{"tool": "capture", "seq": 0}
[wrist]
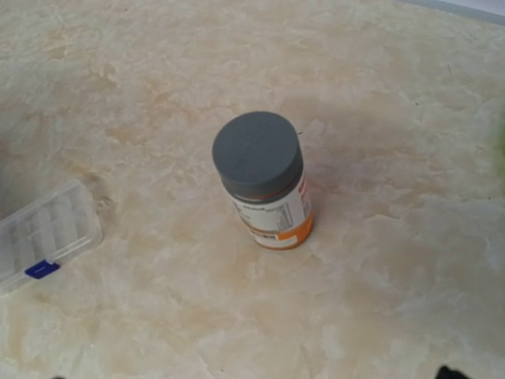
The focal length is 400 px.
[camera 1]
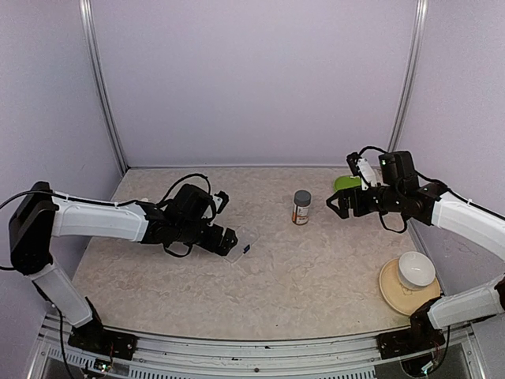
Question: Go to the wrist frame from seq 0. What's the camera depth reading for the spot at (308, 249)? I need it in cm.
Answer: Around 30.8 centimeters

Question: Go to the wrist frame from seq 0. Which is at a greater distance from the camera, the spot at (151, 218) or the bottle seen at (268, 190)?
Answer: The spot at (151, 218)

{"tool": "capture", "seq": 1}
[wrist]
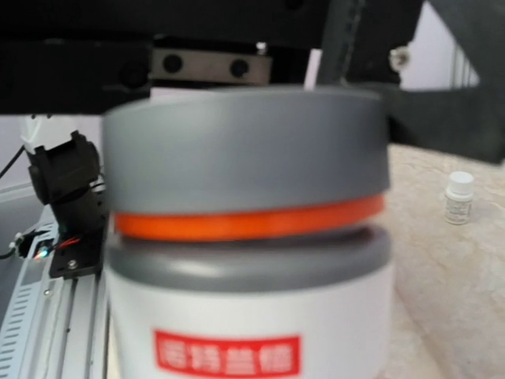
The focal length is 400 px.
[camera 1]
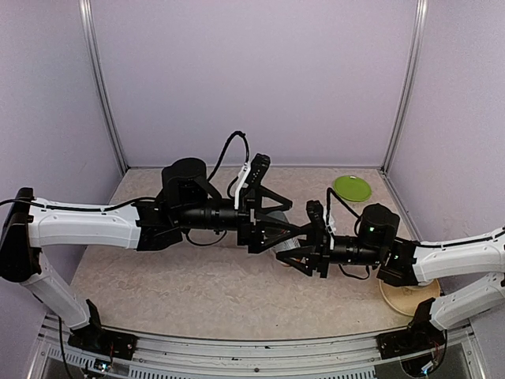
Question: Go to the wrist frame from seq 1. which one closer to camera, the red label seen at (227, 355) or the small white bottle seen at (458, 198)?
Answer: The red label

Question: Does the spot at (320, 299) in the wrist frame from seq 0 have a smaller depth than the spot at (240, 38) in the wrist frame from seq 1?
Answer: No

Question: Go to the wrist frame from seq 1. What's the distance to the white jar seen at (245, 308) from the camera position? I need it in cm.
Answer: Around 5.0 centimeters

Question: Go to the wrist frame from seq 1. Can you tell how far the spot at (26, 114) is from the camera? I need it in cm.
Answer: Around 9.3 centimeters

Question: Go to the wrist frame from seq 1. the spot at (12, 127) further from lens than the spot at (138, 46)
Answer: Yes

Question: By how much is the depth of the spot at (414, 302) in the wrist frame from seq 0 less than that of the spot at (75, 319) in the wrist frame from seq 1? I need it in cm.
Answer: 13.6 centimeters

